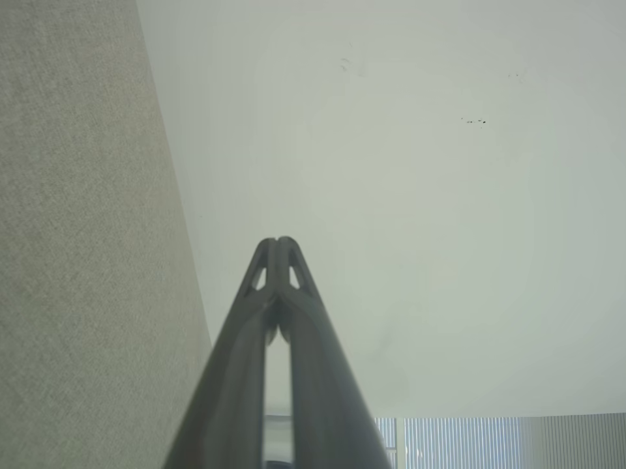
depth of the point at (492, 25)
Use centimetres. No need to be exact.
about 51 centimetres
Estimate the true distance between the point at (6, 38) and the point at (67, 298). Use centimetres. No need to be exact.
about 15 centimetres
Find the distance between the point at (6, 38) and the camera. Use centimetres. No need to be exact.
about 14 centimetres
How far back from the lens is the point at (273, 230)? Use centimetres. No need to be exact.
about 71 centimetres
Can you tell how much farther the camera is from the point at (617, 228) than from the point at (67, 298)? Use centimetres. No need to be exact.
about 54 centimetres
